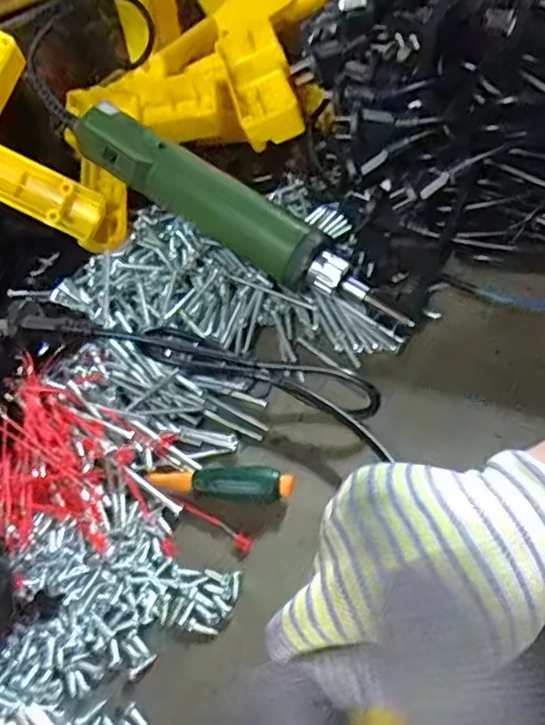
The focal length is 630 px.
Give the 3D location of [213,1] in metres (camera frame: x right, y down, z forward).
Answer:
(-0.051, -0.317, 0.559)

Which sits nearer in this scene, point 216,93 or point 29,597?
point 29,597

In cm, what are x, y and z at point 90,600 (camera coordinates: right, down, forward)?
(-8.3, 11.0, 28.6)

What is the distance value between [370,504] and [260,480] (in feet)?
0.288

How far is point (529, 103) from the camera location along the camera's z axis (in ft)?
1.274

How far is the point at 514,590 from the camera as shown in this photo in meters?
0.212

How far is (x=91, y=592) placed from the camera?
0.288 metres

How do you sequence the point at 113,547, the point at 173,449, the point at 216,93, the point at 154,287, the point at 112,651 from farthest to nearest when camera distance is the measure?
the point at 216,93
the point at 154,287
the point at 173,449
the point at 113,547
the point at 112,651

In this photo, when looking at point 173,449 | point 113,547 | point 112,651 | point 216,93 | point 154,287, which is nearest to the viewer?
point 112,651

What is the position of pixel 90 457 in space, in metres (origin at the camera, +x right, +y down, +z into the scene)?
(-0.093, 0.049, 0.320)

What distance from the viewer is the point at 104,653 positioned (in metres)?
0.274

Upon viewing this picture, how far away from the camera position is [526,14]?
386 millimetres

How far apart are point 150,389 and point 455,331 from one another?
0.613 ft

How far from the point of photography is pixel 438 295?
396 mm

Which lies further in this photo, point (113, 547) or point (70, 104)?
point (70, 104)

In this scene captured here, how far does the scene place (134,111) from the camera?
485 millimetres

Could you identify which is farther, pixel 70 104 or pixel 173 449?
pixel 70 104

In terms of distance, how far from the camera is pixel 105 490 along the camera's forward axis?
316 mm

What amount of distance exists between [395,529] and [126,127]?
0.311 metres

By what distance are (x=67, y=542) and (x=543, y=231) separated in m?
0.345

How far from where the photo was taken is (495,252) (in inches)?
16.33

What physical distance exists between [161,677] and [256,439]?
5.06 inches

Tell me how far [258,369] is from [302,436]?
44mm
